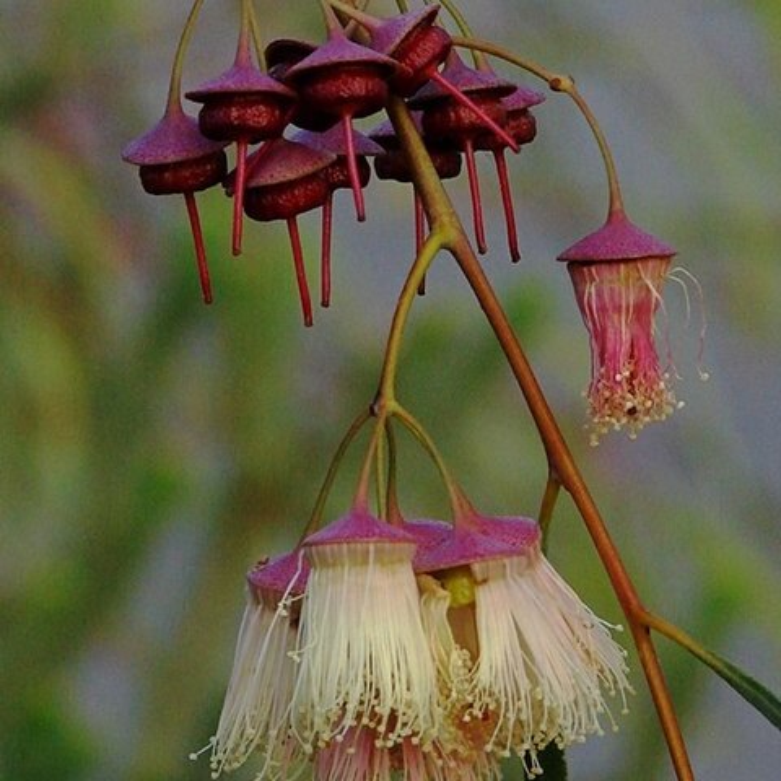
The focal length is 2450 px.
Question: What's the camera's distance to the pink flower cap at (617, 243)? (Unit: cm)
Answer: 33.1

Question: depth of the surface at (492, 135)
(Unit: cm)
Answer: 32.3

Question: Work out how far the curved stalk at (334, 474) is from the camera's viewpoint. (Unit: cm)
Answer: 31.4

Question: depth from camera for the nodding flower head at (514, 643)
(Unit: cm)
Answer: 30.3

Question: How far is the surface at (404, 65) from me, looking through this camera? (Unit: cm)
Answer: 30.6

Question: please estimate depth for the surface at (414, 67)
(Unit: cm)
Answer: 30.7

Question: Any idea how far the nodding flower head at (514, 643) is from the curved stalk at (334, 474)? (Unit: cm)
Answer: 3.3

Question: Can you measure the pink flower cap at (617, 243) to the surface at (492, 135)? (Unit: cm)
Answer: 2.3

